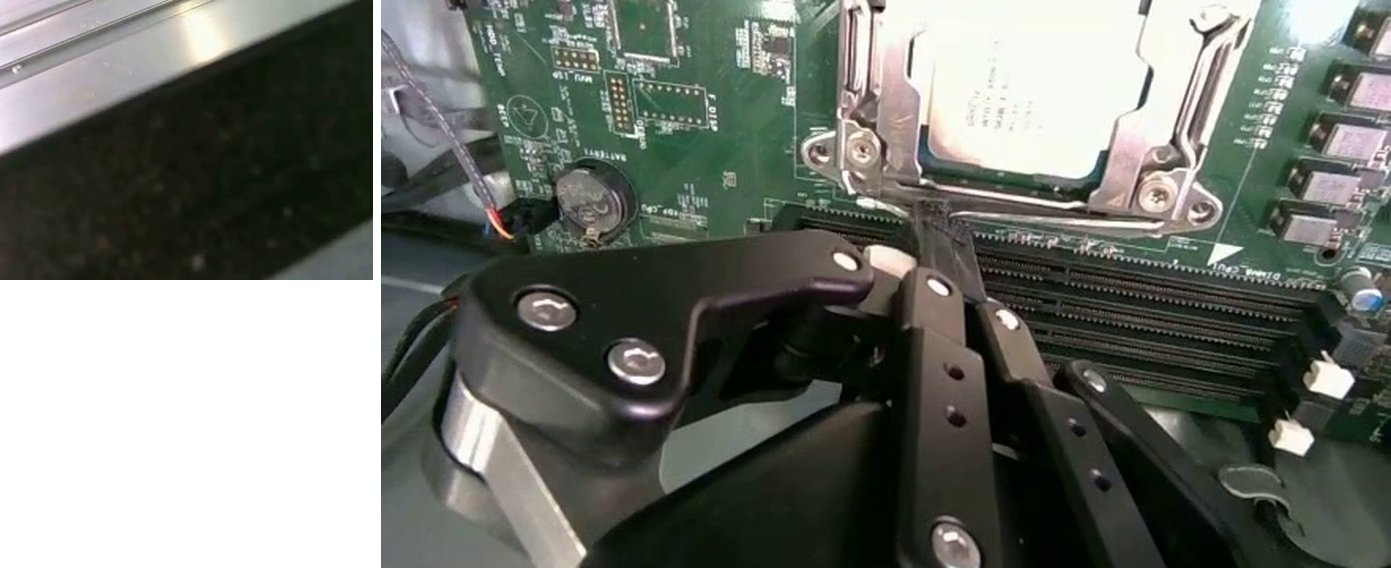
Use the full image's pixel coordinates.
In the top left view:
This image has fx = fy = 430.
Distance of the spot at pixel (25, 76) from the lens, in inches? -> 7.5 in
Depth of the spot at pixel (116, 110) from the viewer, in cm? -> 19.3 cm
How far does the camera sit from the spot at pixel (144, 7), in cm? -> 20.6 cm
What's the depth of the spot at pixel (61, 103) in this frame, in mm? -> 192 mm
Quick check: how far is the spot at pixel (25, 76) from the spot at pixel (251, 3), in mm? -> 118 mm
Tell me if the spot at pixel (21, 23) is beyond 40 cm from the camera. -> No
